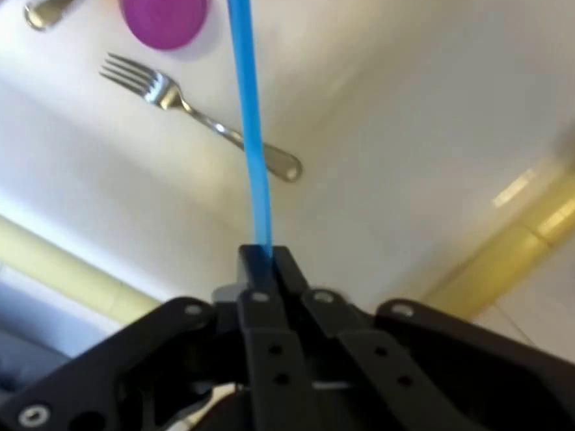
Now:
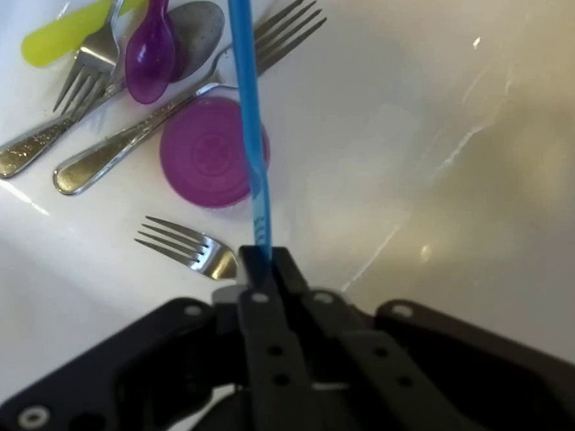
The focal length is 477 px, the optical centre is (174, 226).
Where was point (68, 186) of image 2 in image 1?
[39, 22]
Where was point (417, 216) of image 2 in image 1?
[324, 62]
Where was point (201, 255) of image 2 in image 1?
[153, 88]
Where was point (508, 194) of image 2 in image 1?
[393, 47]
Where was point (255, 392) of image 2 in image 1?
on the gripper
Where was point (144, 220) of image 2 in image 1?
[106, 56]
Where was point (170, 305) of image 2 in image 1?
on the gripper
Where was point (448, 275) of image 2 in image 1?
[339, 110]
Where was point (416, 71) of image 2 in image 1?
out of view
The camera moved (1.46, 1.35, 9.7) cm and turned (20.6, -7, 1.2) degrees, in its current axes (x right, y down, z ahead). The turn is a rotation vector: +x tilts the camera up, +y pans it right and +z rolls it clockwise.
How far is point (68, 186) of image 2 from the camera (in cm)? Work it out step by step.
Match in image 1: (39, 22)
Lens distortion: small
Without the rotation = (39, 22) rotated by (-20.6, 7, -1.2) degrees = (107, 209)
Shift in x = 107 - 68 = 39 px
Pixels from centre = 107 - 174 = -67 px
Depth = (focal length · move right - pixels from centre · move ahead) / shift = (477 · 1.46 - (-67) · 9.7) / 39 = (696.42 - (-649.9)) / 39 = 1346.32 / 39 = 34.5 cm
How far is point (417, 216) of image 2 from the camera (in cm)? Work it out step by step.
Match in image 1: (324, 62)
Lens distortion: small
Without the rotation = (324, 62) rotated by (-20.6, 7, -1.2) degrees = (379, 233)
Shift in x = 379 - 417 = -38 px
Pixels from centre = 379 - 174 = 205 px
Depth = (focal length · move right - pixels from centre · move ahead) / shift = (477 · 1.46 - 205 · 9.7) / (-38) = (696.42 - 1988.5) / (-38) = -1292.08 / (-38) = 34.0 cm
